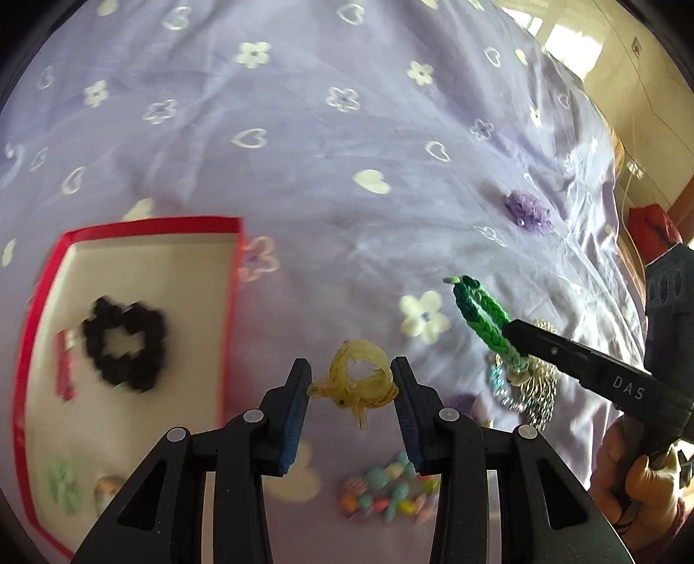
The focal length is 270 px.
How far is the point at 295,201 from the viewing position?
21.7 centimetres

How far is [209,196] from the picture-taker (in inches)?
8.15

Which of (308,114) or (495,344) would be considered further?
(308,114)

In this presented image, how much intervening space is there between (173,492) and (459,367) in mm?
177

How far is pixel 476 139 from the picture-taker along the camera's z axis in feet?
1.144

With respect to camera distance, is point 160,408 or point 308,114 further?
point 308,114

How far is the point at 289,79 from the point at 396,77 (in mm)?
152

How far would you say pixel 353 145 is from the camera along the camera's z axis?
0.877 ft

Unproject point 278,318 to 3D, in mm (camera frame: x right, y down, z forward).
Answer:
(-46, 14, 170)

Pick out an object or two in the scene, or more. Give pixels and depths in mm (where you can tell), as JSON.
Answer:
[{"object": "black scrunchie", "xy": [124, 343], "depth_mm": 134}, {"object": "lilac bedspread", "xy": [325, 174], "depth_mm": 238}, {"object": "red clip", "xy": [65, 369]}, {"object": "purple ruffled scrunchie", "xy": [527, 208], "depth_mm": 286}, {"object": "red-rimmed tray", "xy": [230, 304], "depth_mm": 164}, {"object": "yellow coiled hair tie", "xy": [358, 382]}]

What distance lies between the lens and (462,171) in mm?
303

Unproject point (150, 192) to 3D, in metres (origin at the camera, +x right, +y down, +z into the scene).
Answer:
(-0.195, -0.102, 0.198)

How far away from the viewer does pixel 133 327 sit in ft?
0.417

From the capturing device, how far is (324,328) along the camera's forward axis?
0.172m

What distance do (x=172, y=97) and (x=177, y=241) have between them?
0.227 meters

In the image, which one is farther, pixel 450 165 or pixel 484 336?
pixel 450 165

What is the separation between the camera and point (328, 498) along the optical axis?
0.383 ft
